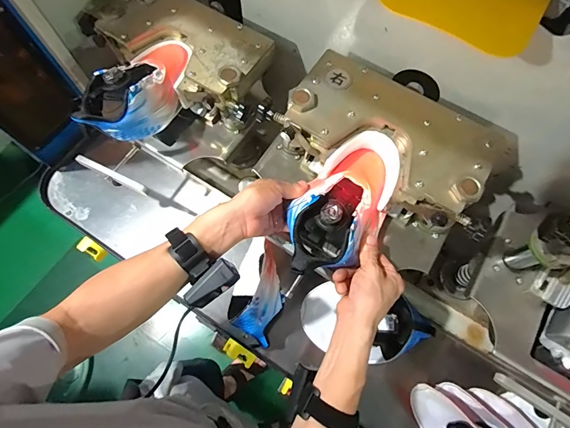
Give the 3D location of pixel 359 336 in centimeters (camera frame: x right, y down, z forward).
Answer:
(8.8, 14.5, 40.4)

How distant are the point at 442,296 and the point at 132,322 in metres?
0.548

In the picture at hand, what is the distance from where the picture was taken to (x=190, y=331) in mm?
1430

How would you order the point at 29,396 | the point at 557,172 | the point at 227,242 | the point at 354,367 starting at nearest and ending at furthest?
the point at 29,396 < the point at 354,367 < the point at 227,242 < the point at 557,172

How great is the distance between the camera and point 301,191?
0.501 m

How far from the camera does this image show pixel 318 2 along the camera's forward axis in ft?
1.727

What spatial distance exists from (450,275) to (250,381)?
102.9cm

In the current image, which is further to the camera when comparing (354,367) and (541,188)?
(541,188)

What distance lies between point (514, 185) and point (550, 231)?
26.5 cm

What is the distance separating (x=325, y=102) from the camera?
0.483m

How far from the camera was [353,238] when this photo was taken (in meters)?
0.446

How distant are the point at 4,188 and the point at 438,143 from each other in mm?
1895

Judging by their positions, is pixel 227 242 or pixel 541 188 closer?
pixel 227 242

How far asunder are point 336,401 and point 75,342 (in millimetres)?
296

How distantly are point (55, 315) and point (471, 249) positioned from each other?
26.25 inches

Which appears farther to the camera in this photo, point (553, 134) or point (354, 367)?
point (553, 134)

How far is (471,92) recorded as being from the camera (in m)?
0.527

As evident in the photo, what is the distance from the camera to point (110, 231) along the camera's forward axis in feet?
2.302

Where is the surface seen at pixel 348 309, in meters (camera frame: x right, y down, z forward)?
(0.080, 0.121, 0.435)

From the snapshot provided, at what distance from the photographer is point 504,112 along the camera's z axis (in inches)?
19.93

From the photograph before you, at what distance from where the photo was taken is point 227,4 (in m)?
0.623

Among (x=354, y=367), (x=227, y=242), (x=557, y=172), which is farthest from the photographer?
(x=557, y=172)

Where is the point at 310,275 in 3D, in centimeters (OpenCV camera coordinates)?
(4.9, 11.9, 66.4)
